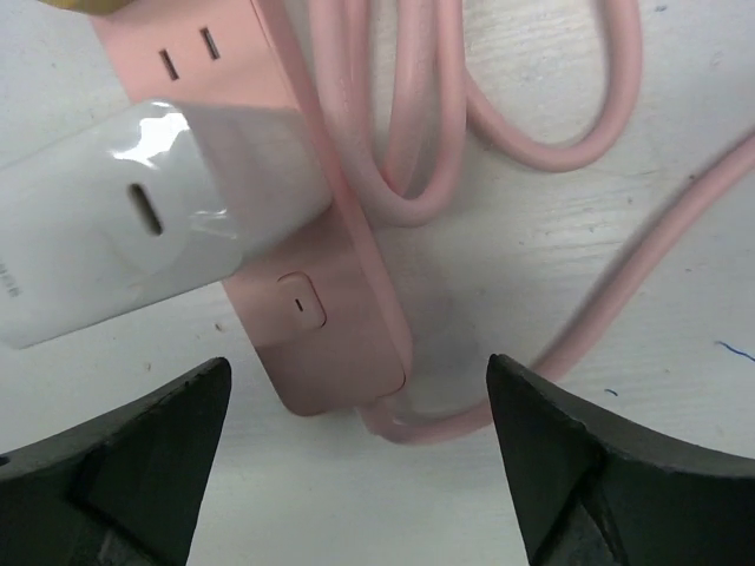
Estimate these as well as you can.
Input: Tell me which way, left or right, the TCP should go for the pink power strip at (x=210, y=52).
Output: I'd say left.
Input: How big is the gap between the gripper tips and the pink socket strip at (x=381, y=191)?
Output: About 6.4 centimetres.
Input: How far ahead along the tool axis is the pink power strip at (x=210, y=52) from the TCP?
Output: Close to 3.9 centimetres.
